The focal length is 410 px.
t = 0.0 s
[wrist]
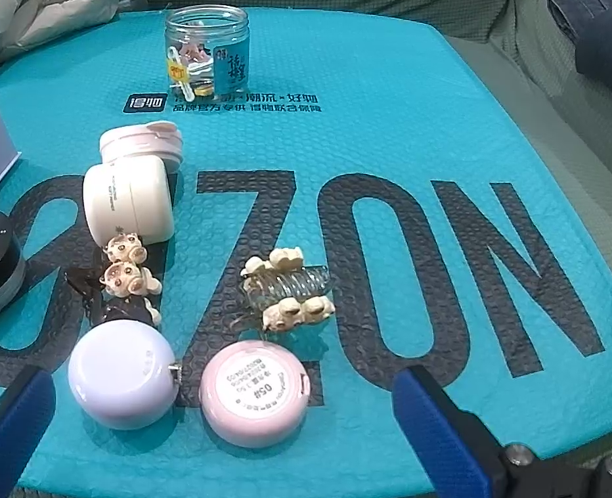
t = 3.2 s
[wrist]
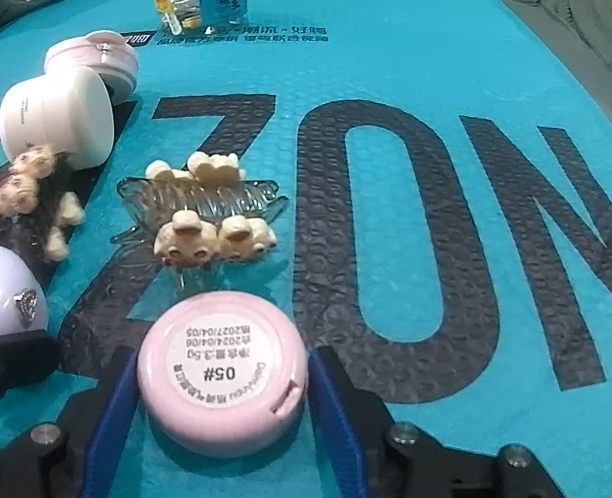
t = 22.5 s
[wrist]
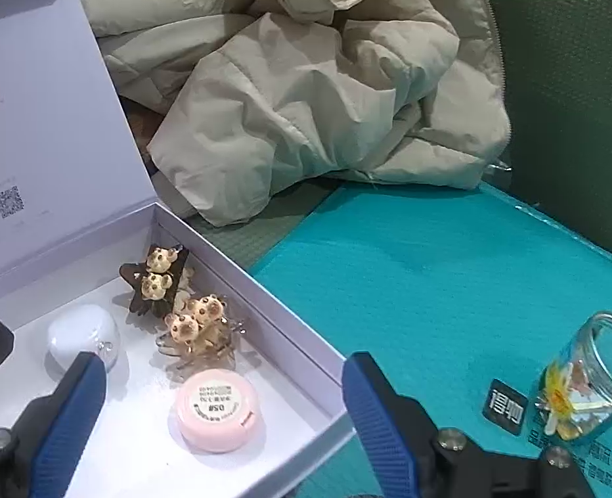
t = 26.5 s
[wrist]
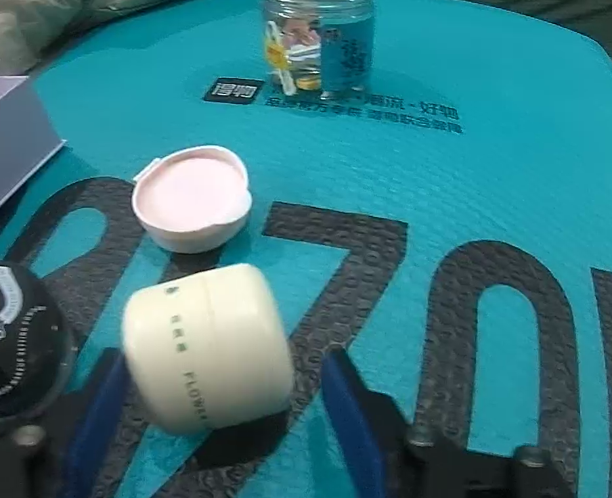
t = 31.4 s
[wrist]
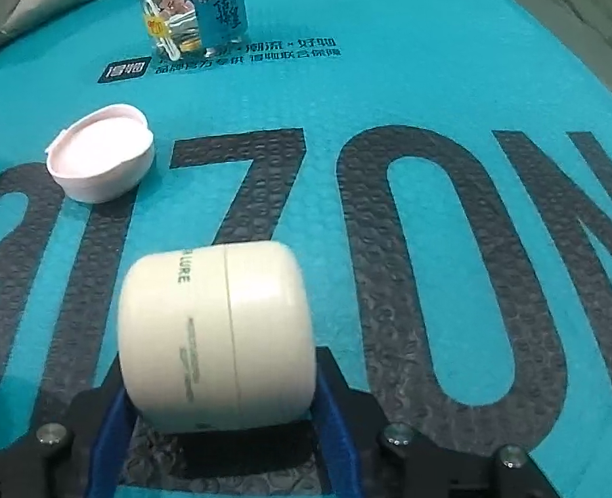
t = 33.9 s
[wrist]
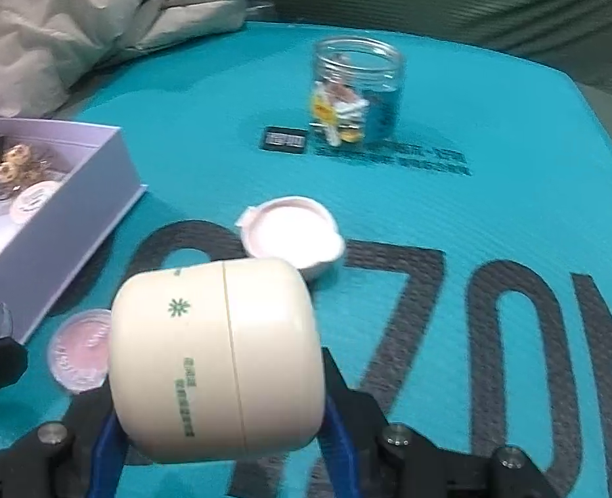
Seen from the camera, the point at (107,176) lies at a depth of 247 mm.
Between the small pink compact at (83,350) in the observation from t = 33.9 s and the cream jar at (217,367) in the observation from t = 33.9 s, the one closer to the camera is the cream jar.
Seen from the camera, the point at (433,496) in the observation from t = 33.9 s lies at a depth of 60 mm.
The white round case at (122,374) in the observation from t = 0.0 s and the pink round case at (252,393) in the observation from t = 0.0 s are 56 mm apart.
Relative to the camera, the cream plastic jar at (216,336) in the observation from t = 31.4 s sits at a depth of 87 mm.
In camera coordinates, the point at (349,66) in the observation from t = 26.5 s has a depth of 249 mm.
